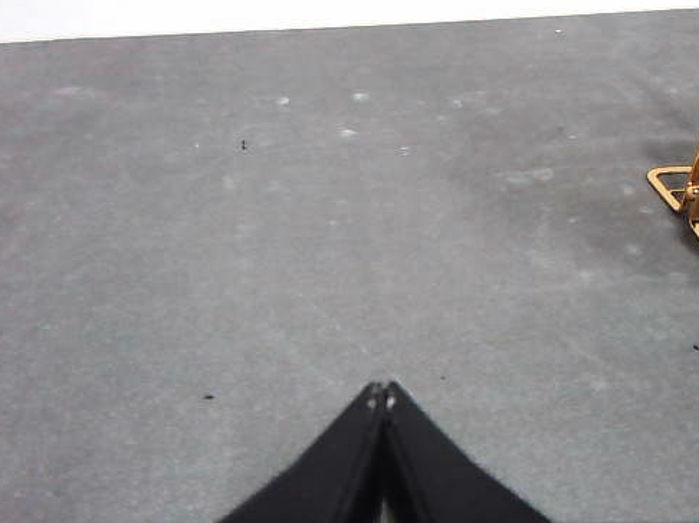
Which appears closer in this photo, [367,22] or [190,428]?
[190,428]

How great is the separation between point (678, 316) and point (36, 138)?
1.460 ft

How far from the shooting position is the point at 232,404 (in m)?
0.279

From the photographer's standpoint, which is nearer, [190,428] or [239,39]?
[190,428]

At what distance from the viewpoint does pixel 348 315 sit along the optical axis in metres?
0.321

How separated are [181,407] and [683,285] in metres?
0.252

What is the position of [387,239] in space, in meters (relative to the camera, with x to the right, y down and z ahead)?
(0.022, -0.013, 0.372)

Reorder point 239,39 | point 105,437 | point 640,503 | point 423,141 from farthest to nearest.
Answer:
point 239,39
point 423,141
point 105,437
point 640,503

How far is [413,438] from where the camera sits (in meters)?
0.103

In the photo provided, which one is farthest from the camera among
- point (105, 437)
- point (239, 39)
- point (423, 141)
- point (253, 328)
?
point (239, 39)

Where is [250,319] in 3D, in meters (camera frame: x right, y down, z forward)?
(-0.048, 0.029, 0.322)

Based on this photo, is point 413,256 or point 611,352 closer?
point 611,352

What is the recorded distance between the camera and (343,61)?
607mm

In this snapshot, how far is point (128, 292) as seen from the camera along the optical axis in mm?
343

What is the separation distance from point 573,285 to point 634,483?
0.118 metres

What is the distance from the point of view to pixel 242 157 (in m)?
0.459

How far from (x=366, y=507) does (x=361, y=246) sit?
26.7cm

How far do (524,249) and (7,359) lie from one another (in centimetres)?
26.3

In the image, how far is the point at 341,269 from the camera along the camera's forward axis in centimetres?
35.1

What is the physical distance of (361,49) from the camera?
2.072 ft

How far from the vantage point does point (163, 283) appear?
0.348 meters

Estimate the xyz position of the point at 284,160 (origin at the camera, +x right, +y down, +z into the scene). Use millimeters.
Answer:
(-45, -70, 455)

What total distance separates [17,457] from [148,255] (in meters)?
0.135
